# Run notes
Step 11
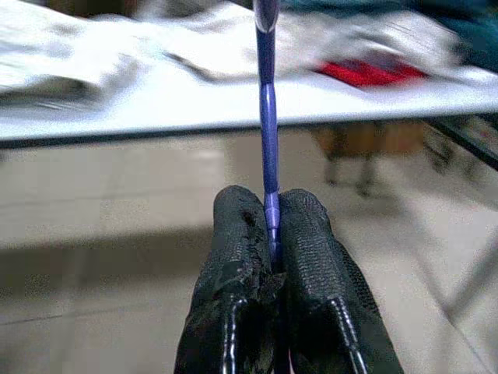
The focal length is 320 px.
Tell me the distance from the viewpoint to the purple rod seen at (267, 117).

9.8 centimeters.

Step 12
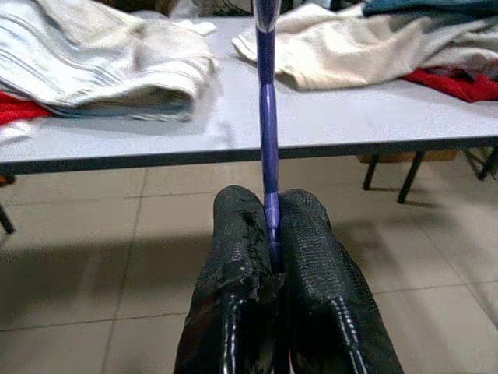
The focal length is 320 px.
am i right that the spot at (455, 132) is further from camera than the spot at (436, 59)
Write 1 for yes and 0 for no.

0

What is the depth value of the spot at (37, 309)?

91.1 centimeters.

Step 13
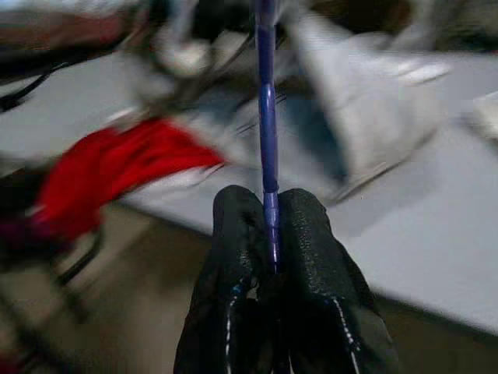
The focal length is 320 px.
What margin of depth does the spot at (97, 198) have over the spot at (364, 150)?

4.2 centimeters.

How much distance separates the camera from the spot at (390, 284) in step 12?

100.4 centimeters.

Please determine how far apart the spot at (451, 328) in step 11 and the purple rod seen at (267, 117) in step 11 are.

108.6 centimeters.

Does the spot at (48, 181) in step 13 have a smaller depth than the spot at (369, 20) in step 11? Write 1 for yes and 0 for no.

1

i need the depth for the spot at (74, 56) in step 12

37.8 centimeters.

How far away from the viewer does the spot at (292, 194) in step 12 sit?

8.9 centimeters.

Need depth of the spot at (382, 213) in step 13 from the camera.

26.5 centimeters.

